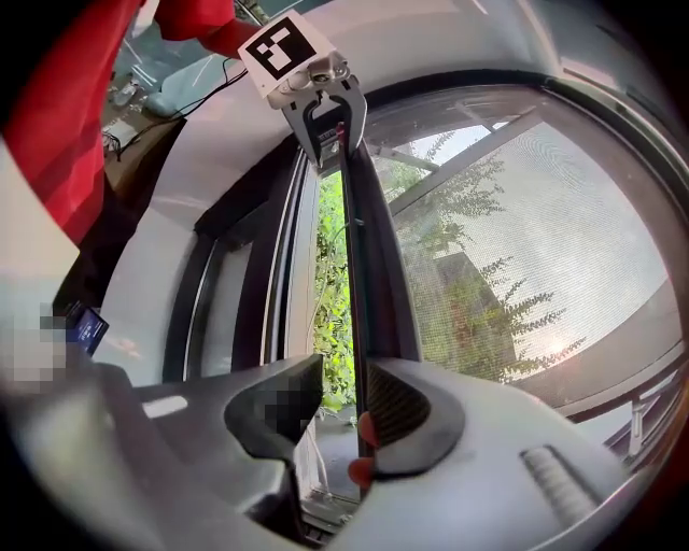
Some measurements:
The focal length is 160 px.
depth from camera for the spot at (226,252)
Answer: 739 mm or so.
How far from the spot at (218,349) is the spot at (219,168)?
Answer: I get 691 mm.
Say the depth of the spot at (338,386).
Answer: 429 mm or so.
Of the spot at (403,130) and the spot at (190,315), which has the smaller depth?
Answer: That would be the spot at (403,130).
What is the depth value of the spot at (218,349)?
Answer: Roughly 569 mm from the viewpoint.
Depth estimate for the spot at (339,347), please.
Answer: Roughly 503 mm.
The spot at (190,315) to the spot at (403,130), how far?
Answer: 974 mm or so.
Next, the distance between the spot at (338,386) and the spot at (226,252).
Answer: My estimate is 793 mm.
